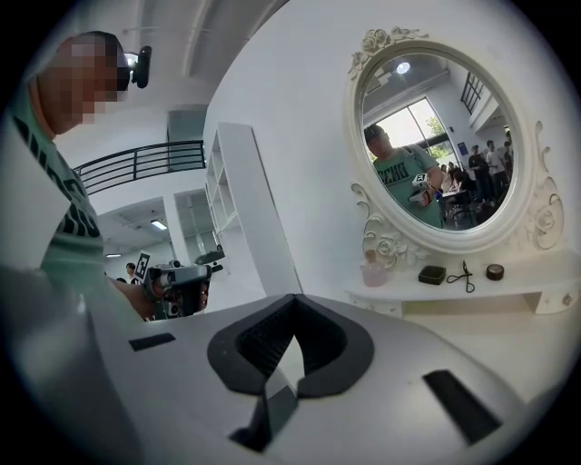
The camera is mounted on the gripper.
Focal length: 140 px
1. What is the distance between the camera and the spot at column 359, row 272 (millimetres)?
Close to 528 millimetres.
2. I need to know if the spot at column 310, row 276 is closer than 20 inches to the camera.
no
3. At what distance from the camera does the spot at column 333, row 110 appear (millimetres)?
Its depth is about 409 millimetres.
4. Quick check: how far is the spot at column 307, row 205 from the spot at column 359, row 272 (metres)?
Close to 0.388 metres.
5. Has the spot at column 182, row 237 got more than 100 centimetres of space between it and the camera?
yes
